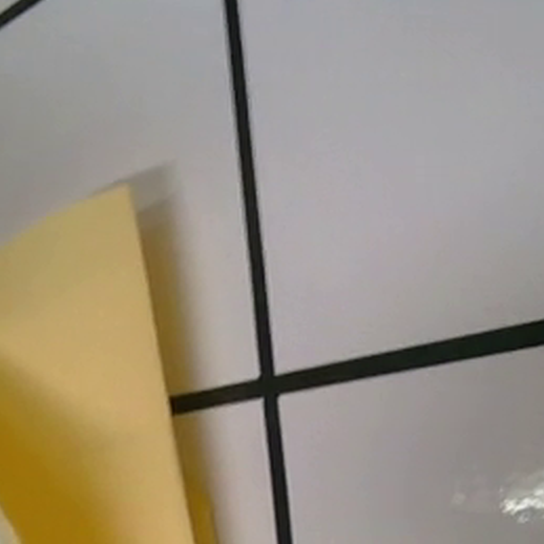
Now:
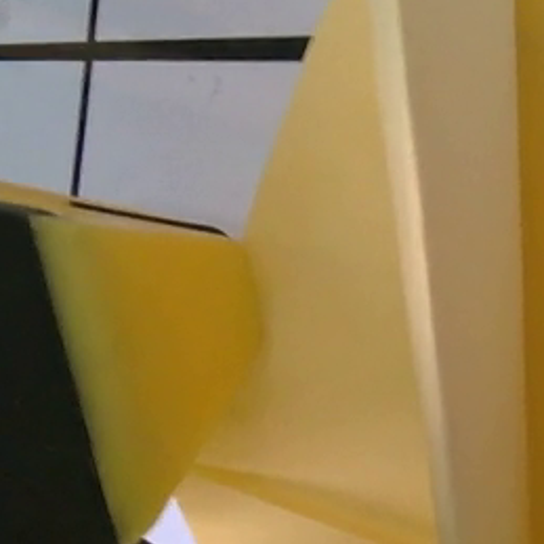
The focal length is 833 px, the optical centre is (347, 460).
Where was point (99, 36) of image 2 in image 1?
out of view
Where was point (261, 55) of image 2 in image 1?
out of view
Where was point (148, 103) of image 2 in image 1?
out of view
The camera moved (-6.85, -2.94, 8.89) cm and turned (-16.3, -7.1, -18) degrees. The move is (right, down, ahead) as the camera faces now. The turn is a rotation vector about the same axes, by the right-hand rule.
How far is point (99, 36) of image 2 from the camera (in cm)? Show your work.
Same point in image 1: out of view, so can't triangulate
Estimated depth ≈ 17.8 cm
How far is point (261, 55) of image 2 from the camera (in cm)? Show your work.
Same point in image 1: out of view, so can't triangulate
Estimated depth ≈ 14.4 cm
